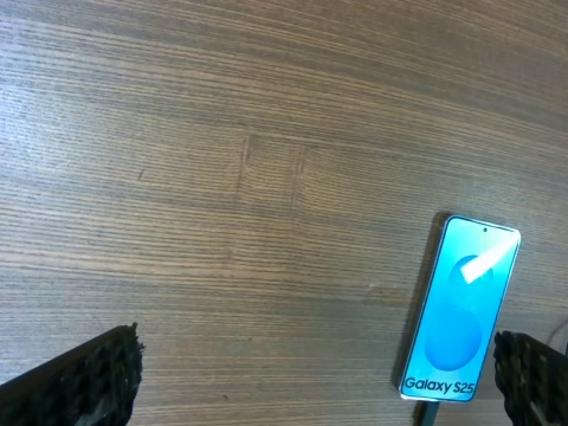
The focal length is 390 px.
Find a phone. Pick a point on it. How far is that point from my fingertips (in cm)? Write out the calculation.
Where the fingertips would meet: pixel (322, 350), depth: about 9.5 cm
Phone: pixel (479, 244), depth: about 29.4 cm
Forward = object depth - fingertip depth = 29.4 - 9.5 = 19.9 cm
Right of the fingertips: about 11.9 cm
Down from the fingertips: about -1.1 cm
Total distance = sqrt(forward^2 + right^2 + down^2) = sqrt(19.9^2 + 11.9^2 + (-1.1)^2) = 23.2 cm
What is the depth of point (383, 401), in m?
0.30
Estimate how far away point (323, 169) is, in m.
0.26
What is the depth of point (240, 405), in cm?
26.8
